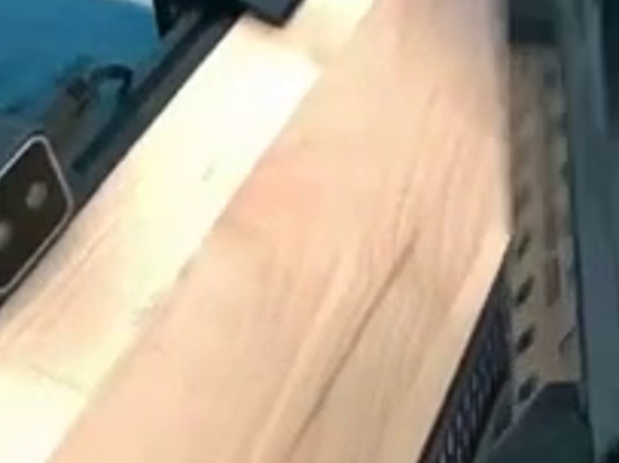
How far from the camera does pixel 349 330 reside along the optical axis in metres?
0.355

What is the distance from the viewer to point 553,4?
0.121 metres

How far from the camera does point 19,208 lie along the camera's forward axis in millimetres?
342

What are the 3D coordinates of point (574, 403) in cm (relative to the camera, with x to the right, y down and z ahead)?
(2.6, 1.7, 9.4)

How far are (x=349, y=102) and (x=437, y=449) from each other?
0.181m

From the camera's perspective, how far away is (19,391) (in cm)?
34.1

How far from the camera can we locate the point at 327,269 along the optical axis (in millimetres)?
369

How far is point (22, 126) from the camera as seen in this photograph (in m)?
0.338

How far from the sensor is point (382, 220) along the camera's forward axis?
0.382 meters

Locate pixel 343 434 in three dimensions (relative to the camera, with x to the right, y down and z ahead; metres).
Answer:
(0.012, 0.068, 0.333)

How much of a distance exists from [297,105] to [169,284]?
9.7 cm

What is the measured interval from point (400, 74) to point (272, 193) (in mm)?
82

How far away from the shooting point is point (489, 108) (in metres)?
0.416

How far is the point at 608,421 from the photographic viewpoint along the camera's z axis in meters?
0.091

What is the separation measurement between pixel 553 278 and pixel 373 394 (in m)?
0.238

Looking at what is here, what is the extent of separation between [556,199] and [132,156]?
30.2cm

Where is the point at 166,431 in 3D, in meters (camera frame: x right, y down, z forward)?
(-0.044, 0.065, 0.334)
